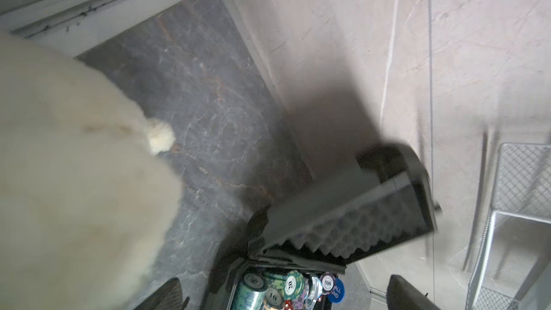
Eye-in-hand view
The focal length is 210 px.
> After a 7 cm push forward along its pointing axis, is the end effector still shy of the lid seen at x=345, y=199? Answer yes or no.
Yes
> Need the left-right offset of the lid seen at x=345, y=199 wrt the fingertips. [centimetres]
Right by 6.7 cm
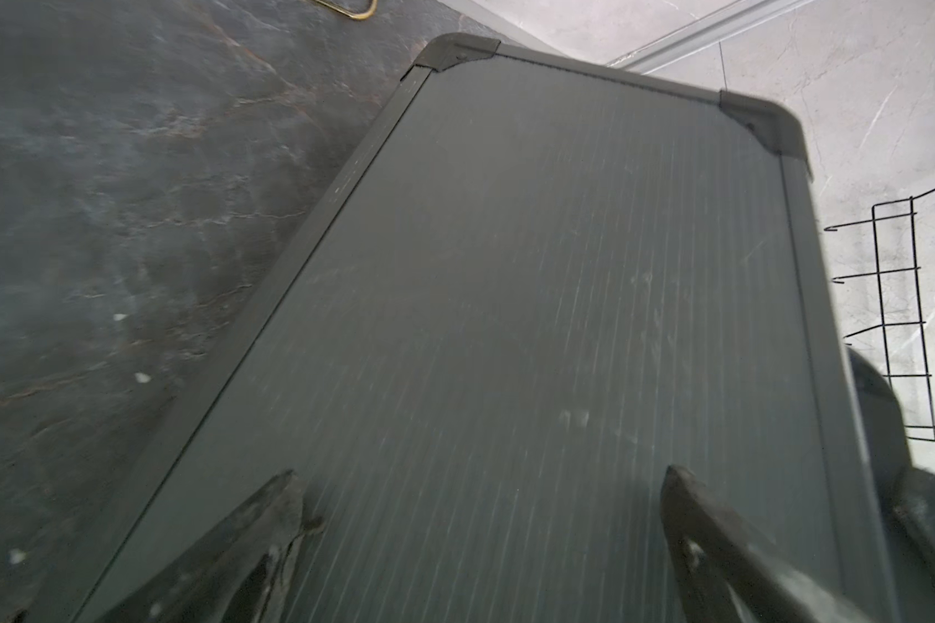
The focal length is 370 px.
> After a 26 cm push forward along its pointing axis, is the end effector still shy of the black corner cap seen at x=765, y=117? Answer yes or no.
No
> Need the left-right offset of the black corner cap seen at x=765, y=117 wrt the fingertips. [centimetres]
Right by 13.6 cm
